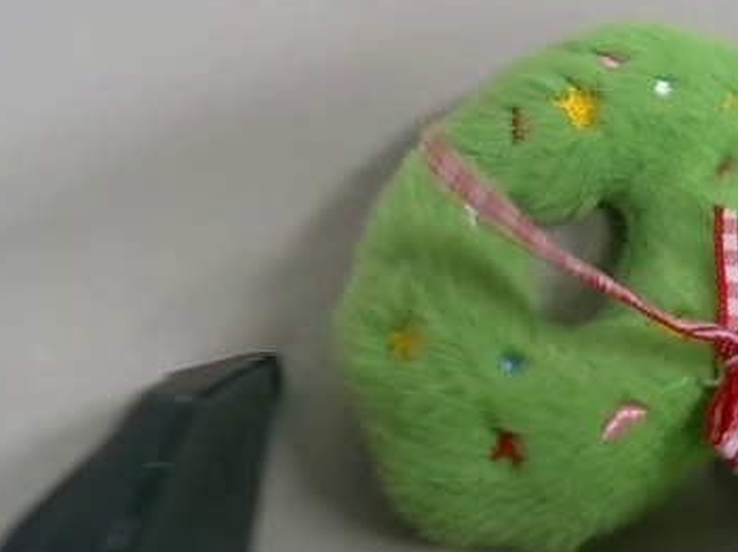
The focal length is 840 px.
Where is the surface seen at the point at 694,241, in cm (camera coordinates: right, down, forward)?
(3.9, -0.4, 9.7)

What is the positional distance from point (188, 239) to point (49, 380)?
2.5 centimetres

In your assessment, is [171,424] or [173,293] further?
[173,293]

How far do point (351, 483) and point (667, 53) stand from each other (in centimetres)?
6.8

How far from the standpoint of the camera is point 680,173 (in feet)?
0.330

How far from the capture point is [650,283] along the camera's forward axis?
98 mm

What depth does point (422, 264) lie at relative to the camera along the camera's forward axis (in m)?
0.093

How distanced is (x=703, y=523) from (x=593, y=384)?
2.8cm

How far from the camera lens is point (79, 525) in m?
0.068

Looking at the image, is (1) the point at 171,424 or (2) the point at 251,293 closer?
(1) the point at 171,424

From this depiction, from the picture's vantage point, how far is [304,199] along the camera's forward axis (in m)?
0.118

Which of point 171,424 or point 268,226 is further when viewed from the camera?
point 268,226

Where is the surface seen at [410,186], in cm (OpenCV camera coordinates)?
(0.5, -1.1, 10.0)

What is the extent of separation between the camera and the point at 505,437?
87mm

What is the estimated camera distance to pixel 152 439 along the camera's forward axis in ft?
0.245

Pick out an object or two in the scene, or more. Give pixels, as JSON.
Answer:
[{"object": "green plush ring", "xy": [576, 279]}]

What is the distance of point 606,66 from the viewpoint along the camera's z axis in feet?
0.340
